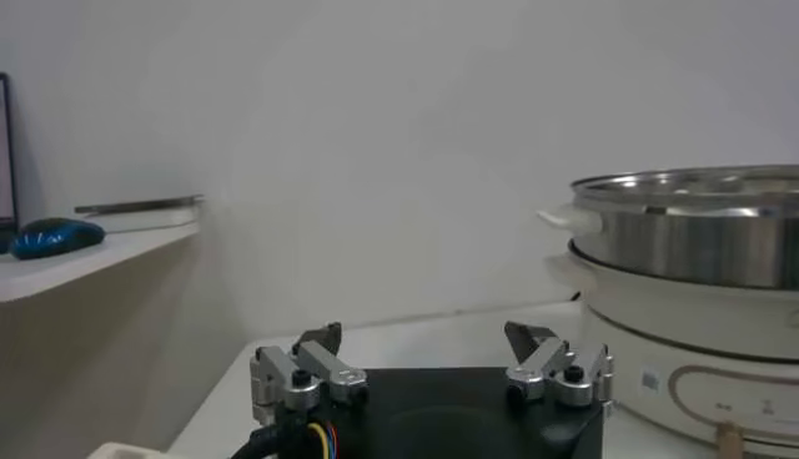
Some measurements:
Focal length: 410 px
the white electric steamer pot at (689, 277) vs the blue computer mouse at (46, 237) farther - the blue computer mouse
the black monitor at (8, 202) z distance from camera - 60.6 cm
